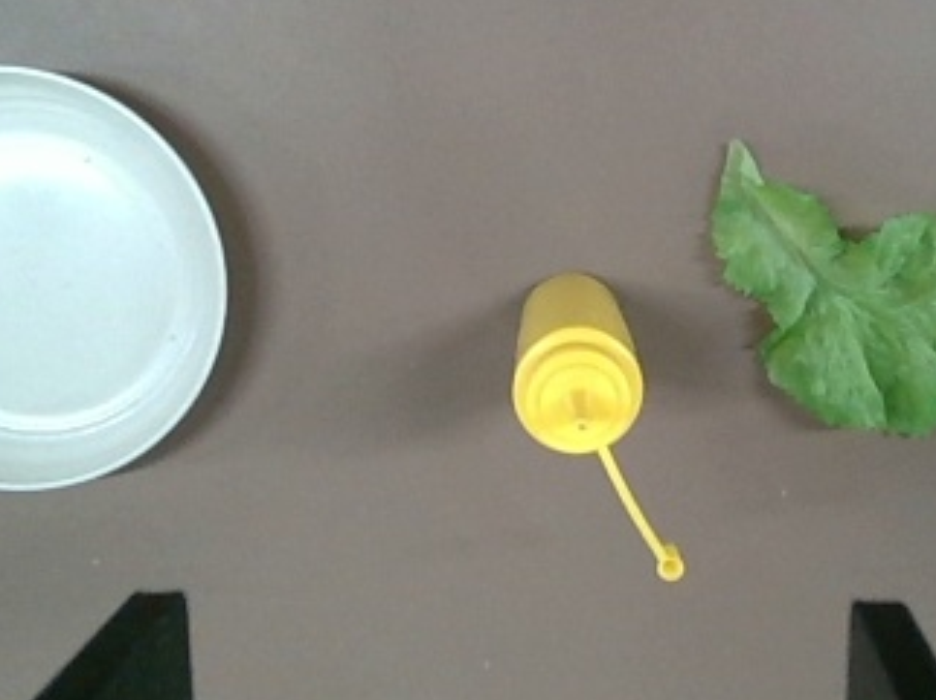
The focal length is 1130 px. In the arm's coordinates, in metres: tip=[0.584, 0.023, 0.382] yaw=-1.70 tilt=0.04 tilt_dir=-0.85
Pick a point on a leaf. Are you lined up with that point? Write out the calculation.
Leaf: pixel (861, 291)
Spot straight below the gripper: (553, 271)
Gap right in the picture ≈ 0.148 m
Gap up in the picture ≈ -0.012 m
Picture right, in the arm's axes = (cos(yaw), sin(yaw)) = (cos(-1.70), sin(-1.70)) = (-0.129, -0.992)
Picture up, in the arm's axes = (-sin(yaw), cos(yaw)) = (0.992, -0.129)
Move = gap right × picture right + gap up × picture up = 0.148 × (-0.129, -0.992) + (-0.012) × (0.992, -0.129) = (-0.031, -0.145) m
New position = tip + move = (0.584, 0.023) + (-0.031, -0.145) = (0.553, -0.122) m
Distance to move = √((-0.031)² + (-0.145)²) = 0.148 m
Lined up (within 0.02 m)? 0.148 ≥ 0.02, so no
